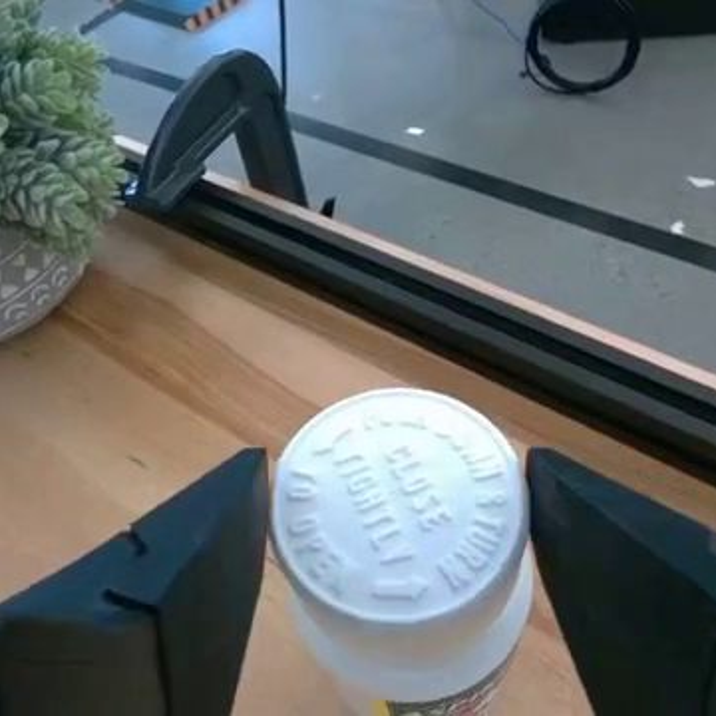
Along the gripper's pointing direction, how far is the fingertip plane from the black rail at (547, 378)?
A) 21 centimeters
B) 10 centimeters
B) 10 centimeters
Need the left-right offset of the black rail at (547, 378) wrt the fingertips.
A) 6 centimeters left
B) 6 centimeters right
B) 6 centimeters right
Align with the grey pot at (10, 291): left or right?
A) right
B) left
B) left
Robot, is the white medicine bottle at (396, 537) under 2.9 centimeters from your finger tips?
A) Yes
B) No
A) Yes
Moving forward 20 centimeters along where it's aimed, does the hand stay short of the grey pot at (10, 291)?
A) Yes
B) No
B) No
